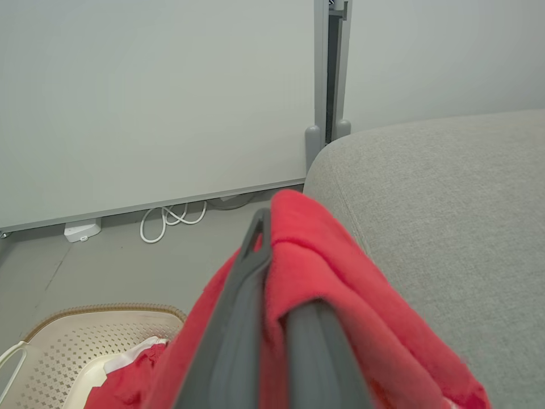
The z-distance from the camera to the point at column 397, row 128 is 17 in.
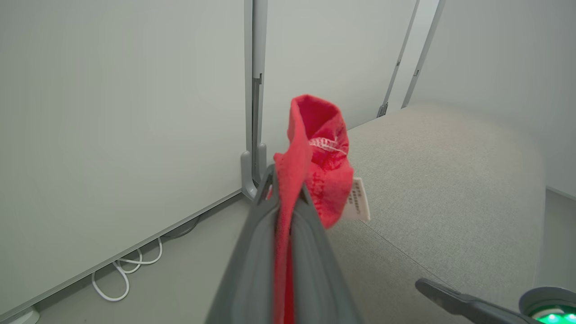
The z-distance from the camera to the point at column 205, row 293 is 24 in.
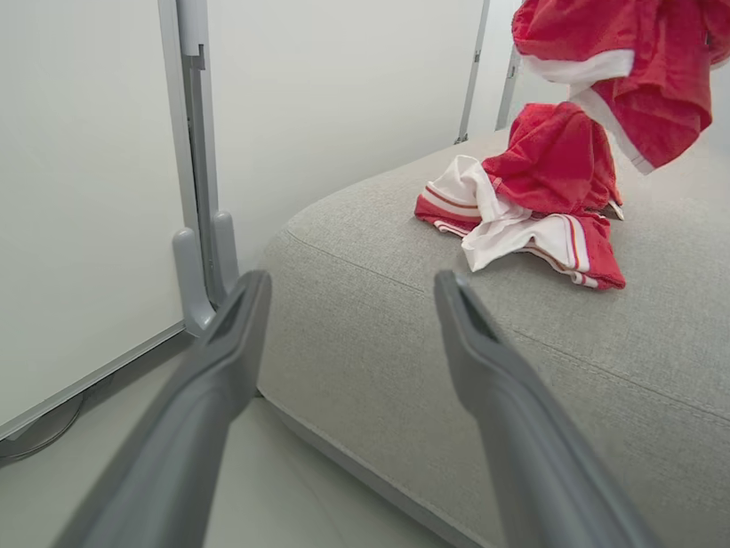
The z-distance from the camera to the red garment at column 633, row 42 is 11 in.
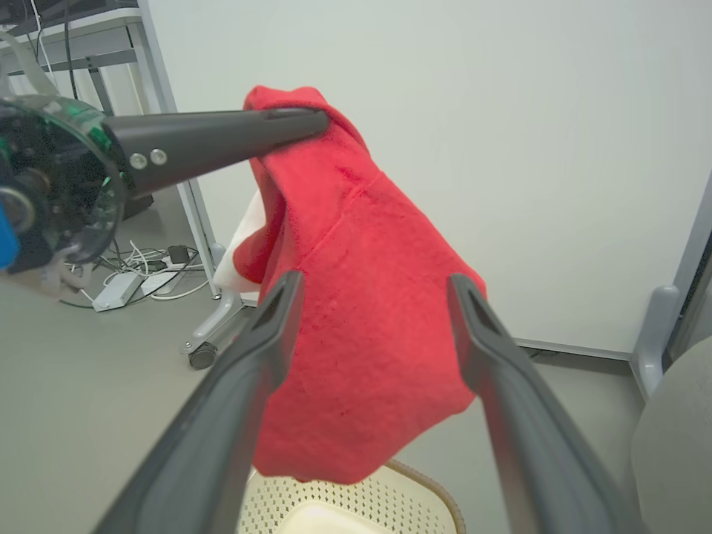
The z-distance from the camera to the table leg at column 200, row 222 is 36 in.
